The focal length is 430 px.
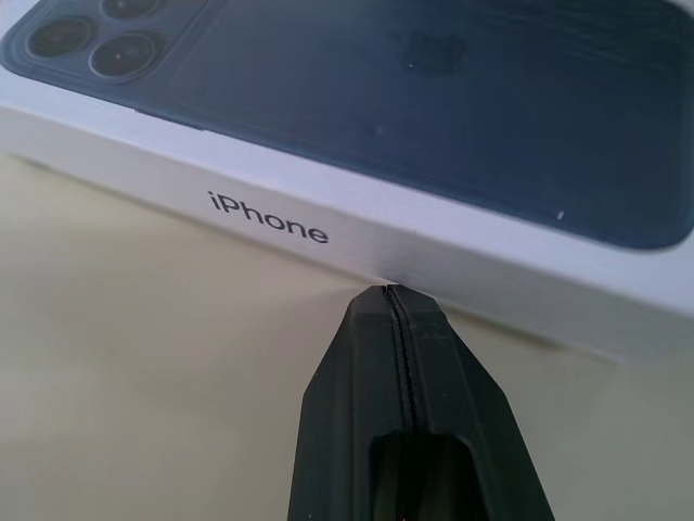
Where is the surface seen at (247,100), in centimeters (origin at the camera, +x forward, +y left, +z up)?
(8.7, 2.0, 3.3)

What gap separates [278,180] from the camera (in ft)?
0.259

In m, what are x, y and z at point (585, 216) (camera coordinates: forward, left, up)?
(0.075, -0.042, 0.008)

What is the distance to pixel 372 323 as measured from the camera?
0.235ft

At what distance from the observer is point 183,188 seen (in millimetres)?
90

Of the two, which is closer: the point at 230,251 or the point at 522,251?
the point at 522,251

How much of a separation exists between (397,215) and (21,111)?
0.082 meters

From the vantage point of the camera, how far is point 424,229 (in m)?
0.075

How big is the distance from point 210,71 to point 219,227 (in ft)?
0.112

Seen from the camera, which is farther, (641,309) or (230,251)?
(230,251)

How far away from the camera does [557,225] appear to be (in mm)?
74

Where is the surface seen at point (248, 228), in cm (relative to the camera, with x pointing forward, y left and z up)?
(9.5, 2.2, 0.8)

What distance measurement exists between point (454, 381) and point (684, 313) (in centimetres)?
4.0

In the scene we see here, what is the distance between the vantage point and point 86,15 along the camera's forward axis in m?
0.101

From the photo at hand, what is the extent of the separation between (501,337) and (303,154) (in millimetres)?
60

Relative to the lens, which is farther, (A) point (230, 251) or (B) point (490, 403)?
(A) point (230, 251)

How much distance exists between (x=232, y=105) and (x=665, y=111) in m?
0.087

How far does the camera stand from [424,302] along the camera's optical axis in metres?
0.077

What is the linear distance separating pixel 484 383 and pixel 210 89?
77mm

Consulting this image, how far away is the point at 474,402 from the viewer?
0.202 feet

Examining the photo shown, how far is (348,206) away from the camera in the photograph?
0.077 metres
